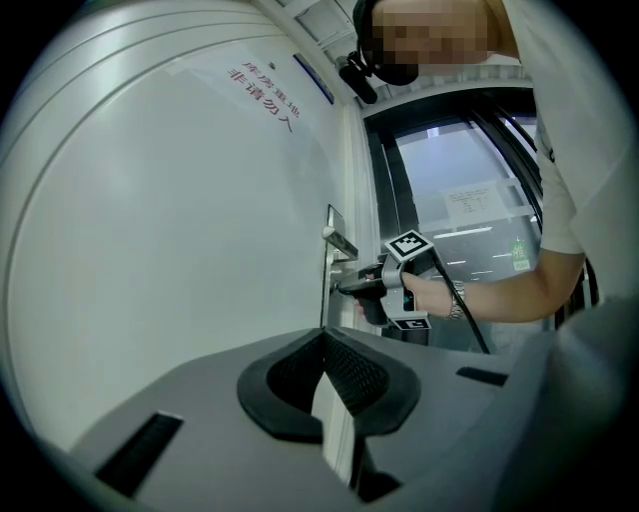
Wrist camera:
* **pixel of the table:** not in frame
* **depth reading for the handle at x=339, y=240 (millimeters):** 247
